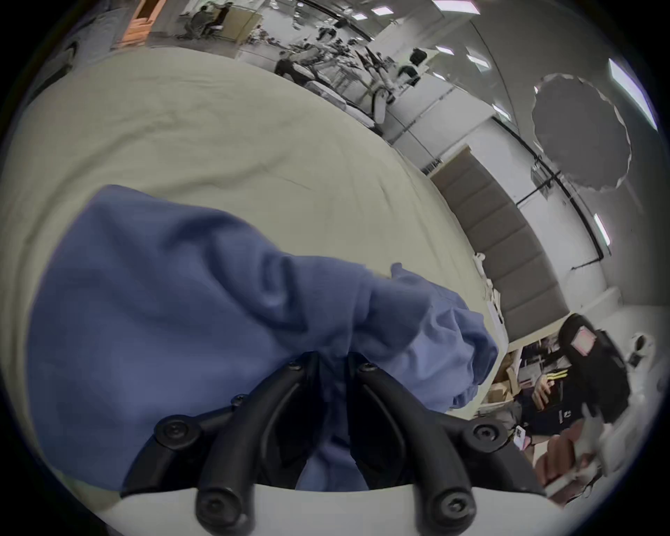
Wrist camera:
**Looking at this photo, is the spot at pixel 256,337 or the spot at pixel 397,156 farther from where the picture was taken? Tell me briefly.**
It would be the spot at pixel 397,156.

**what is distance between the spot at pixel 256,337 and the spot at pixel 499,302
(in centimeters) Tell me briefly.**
Best guess: 104.4 centimetres.

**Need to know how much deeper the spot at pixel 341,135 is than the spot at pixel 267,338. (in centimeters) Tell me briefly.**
That's about 32.5 centimetres.

